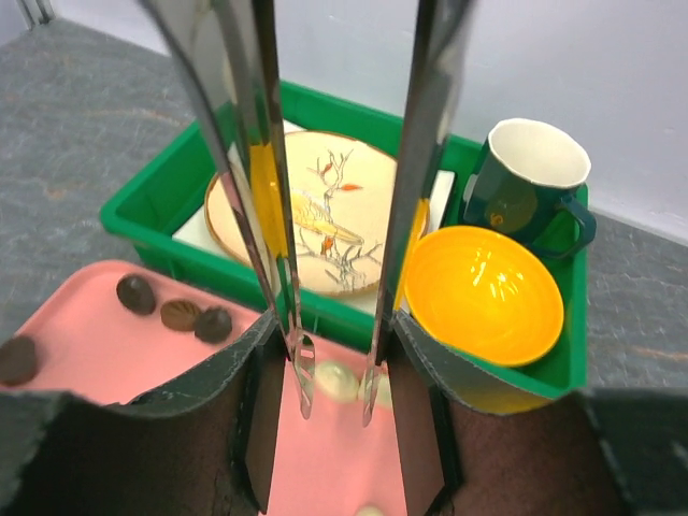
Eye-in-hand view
Someone told to hand over the left one of the cream-white round chocolate at column 335, row 378 and the dark green cup, as seen in this photo, gives the cream-white round chocolate at column 335, row 378. Was that wrong? -> no
If a tool sits on the right side of the dark chocolate at column 134, row 292 in the camera's view and pushes it sideways, will the dark chocolate at column 134, row 292 move away from the gripper? -> yes
On a round trip from its current spot to the dark green cup and back, does the gripper's return leg head left in the camera view? -> yes
Would the NumPy slice img[:, :img.shape[1] // 2] include the part of the orange-yellow bowl at column 481, row 295? -> no
From which side should air be blown at the pink tray at column 103, row 354 to move it toward the photo's middle, right or left? -> left
If a loop walks image rows from top to bottom, which of the dark green cup or the dark chocolate at column 134, row 292 does it hit last? -> the dark chocolate
